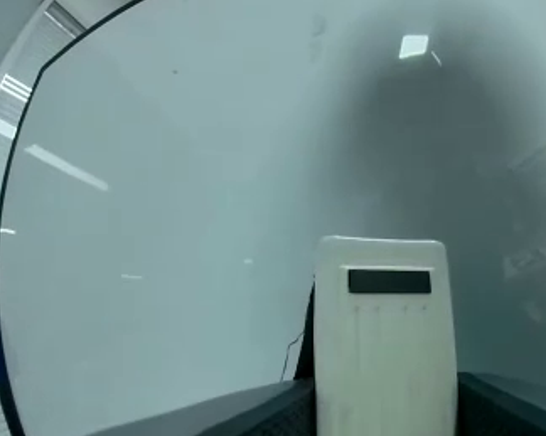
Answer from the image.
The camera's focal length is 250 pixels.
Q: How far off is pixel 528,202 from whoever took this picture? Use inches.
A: 5.5 inches
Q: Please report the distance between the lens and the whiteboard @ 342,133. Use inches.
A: 8.1 inches
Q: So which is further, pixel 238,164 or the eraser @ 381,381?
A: Pixel 238,164
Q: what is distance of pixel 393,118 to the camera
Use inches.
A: 7.7 inches
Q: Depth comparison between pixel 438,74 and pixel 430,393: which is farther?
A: Pixel 438,74
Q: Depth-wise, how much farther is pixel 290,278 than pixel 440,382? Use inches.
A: 4.9 inches
